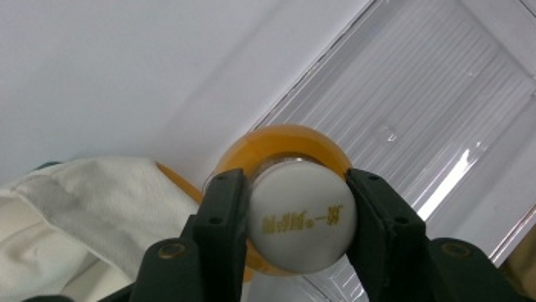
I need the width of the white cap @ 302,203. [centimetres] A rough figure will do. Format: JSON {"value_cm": 3}
